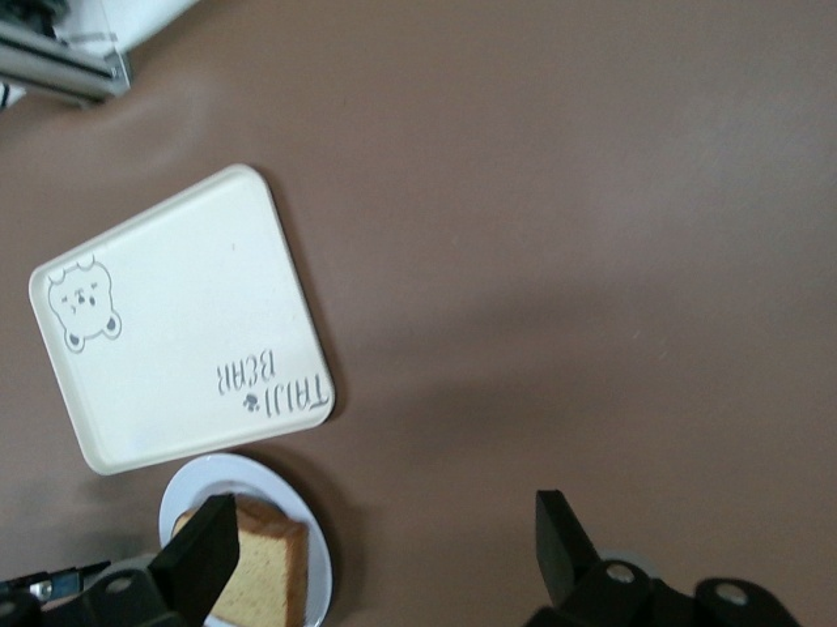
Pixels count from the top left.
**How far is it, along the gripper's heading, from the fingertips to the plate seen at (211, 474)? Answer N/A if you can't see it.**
35.5cm

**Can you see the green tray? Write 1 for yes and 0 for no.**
0

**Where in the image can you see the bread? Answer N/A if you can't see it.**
(268, 575)

